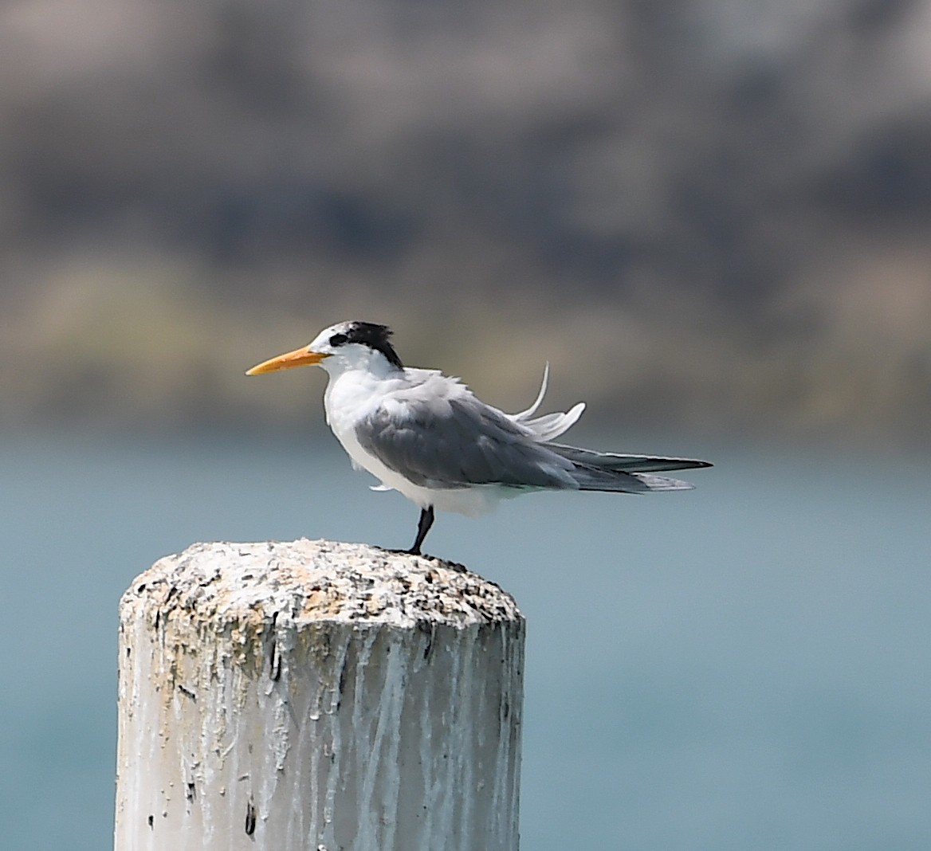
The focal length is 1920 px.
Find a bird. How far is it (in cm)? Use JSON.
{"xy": [454, 432], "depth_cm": 165.0}
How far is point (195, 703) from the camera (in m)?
1.243
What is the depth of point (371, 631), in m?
1.233
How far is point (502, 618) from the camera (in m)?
1.289
